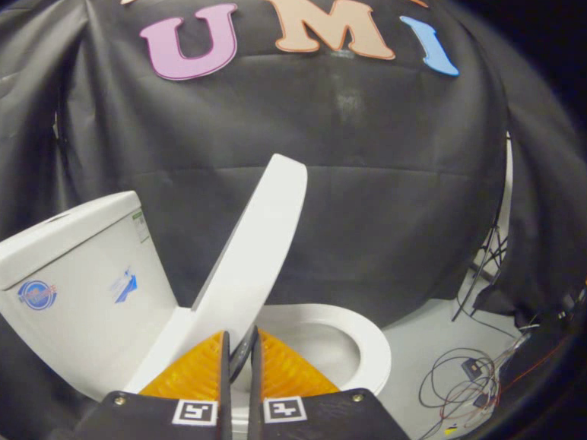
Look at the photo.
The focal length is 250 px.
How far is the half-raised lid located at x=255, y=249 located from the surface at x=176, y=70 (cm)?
I'd say 79.9 cm.
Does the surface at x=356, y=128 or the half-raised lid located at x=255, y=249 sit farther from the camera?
That's the surface at x=356, y=128.
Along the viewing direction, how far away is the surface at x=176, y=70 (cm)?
Its depth is about 58.8 cm.
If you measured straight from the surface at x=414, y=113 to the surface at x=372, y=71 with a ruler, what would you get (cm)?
They're about 18.5 cm apart.
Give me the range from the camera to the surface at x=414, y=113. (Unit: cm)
63.8 cm from the camera.
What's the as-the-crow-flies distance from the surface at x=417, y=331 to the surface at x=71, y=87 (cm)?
Straight line: 168.9 cm.
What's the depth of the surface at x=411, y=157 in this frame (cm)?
Roughly 68.7 cm from the viewpoint.
